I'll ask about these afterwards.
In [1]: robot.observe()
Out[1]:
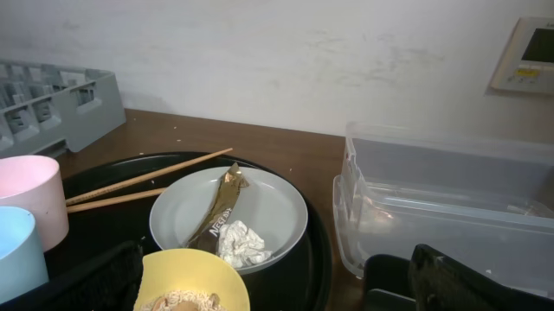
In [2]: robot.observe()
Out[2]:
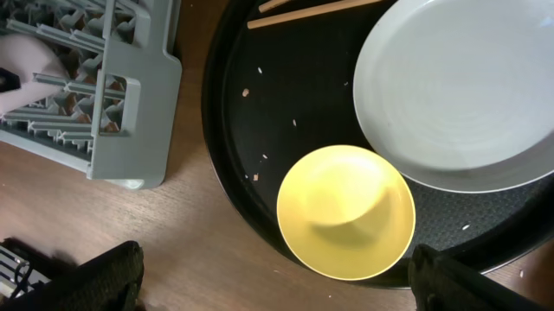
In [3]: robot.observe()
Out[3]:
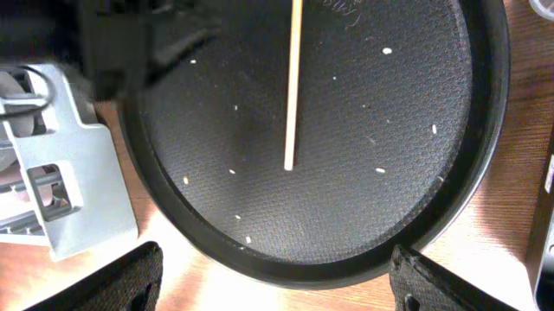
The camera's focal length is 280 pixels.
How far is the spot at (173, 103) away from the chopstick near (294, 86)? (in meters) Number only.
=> 0.145
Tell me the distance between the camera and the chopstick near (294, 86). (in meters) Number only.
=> 0.247
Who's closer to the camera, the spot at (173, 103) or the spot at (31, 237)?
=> spot at (173, 103)
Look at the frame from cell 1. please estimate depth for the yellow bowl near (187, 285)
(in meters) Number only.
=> 0.247
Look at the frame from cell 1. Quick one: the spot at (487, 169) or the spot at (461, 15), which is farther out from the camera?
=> spot at (461, 15)
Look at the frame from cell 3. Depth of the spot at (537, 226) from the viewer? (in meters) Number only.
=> 0.189
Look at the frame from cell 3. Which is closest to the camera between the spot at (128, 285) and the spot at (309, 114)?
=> spot at (128, 285)
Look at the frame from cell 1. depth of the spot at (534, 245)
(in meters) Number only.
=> 0.251
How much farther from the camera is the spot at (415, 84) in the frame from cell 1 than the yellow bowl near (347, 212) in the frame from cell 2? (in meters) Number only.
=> 0.263
